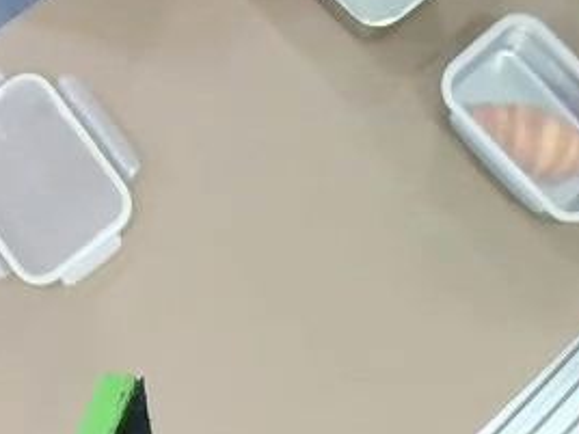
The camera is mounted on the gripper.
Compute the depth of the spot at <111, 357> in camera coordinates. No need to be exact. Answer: 69cm.
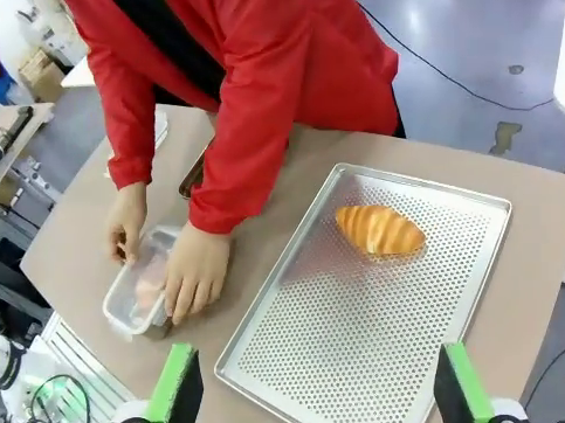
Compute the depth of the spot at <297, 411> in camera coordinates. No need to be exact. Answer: 52cm.
